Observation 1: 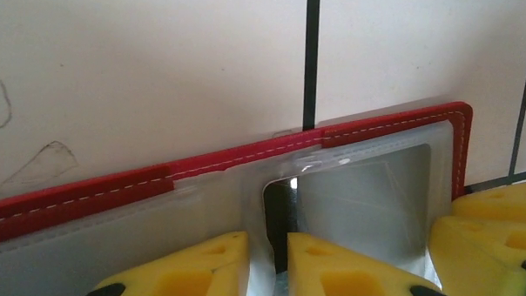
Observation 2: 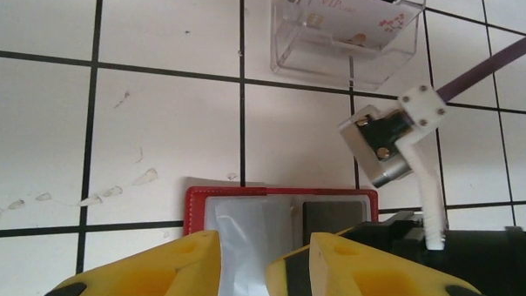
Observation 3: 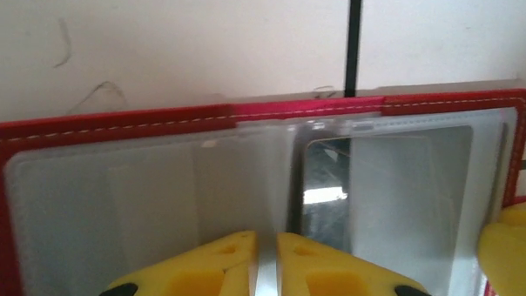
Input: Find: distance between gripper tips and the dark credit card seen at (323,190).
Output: about 2.3 centimeters
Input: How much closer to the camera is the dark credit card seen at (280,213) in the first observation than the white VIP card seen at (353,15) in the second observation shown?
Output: 16.0 centimeters
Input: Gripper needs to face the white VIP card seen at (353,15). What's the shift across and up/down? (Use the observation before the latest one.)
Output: right by 6.7 centimeters, then up by 3.1 centimeters
